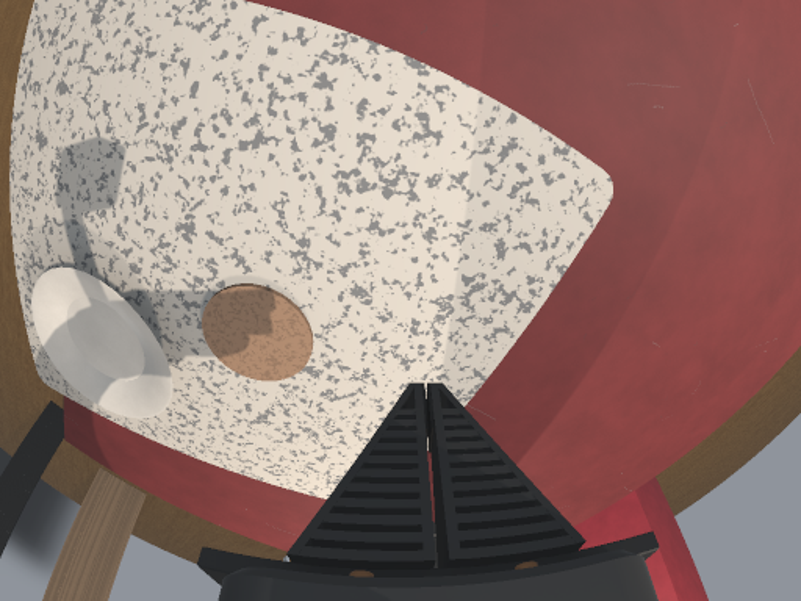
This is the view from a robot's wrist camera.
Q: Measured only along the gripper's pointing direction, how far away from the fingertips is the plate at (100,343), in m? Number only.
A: 0.112
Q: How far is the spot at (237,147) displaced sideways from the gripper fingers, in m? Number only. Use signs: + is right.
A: -0.104
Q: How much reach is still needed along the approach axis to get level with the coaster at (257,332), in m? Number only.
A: 0.115
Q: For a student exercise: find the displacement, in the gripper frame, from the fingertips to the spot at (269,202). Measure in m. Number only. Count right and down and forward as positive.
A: [-0.087, -0.039, +0.118]
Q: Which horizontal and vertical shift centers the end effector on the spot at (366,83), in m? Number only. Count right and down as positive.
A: [-0.026, -0.105]
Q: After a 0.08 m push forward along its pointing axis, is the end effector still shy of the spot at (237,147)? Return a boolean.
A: true
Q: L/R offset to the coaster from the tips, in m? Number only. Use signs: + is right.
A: -0.111
